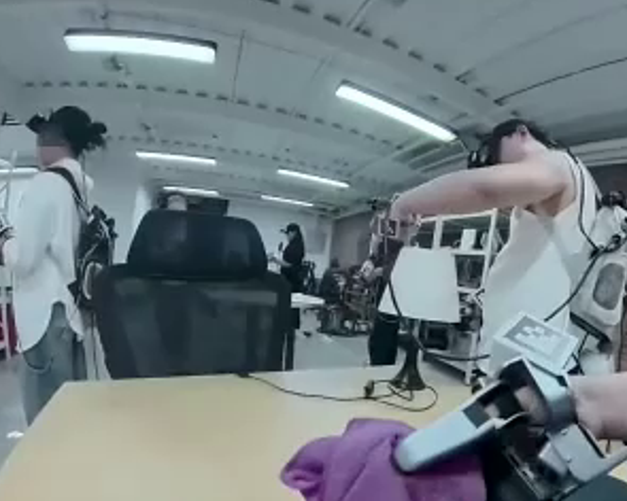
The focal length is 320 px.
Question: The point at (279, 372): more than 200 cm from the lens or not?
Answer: No.

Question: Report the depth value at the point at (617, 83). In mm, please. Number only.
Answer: 1842

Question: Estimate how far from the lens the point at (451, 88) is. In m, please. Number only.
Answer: 2.771

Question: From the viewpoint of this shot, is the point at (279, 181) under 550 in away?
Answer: Yes.

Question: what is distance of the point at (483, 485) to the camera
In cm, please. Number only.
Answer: 15.2

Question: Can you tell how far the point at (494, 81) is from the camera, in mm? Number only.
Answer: 2604

